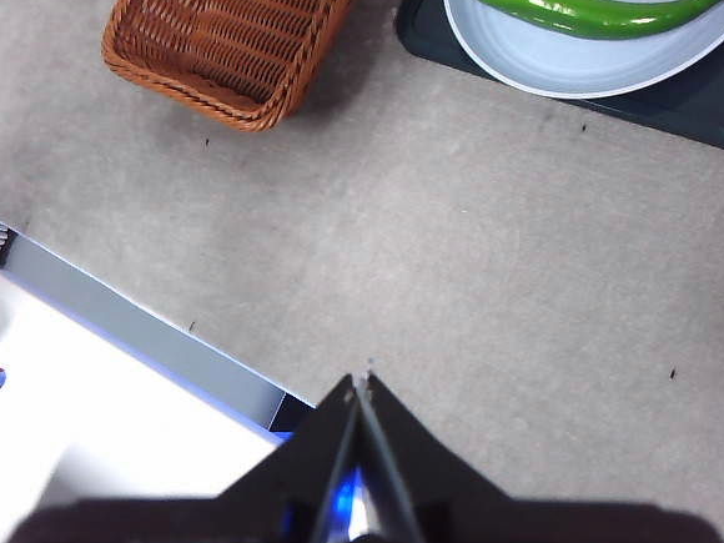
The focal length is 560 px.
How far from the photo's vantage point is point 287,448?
0.305ft

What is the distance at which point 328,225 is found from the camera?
1.429 ft

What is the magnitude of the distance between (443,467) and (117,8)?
1.623ft

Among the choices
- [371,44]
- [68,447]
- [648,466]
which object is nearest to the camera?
[648,466]

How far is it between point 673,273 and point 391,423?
30.7cm

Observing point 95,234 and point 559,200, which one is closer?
point 559,200

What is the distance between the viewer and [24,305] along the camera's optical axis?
53.3 cm

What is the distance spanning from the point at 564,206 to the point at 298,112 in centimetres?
22.2

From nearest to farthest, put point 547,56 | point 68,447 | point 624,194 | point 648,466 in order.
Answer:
point 648,466, point 624,194, point 547,56, point 68,447

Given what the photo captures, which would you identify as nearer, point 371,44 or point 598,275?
point 598,275

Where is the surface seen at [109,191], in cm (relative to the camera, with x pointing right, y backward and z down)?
(-23.3, -52.1, -7.4)

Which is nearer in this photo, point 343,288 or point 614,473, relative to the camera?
point 614,473

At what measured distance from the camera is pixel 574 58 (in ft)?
1.254

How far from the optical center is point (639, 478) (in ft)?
1.100

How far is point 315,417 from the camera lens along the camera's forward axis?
10.4 cm

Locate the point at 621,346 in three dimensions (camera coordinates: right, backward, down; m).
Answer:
(0.160, -0.350, 0.047)

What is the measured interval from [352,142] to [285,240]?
3.66 inches

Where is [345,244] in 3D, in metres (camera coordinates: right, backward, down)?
(-0.013, -0.428, -0.021)

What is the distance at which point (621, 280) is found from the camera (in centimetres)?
35.6

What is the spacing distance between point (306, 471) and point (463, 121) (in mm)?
362

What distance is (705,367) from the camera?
333mm

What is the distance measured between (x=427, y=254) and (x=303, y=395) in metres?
0.140

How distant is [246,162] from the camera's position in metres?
0.472
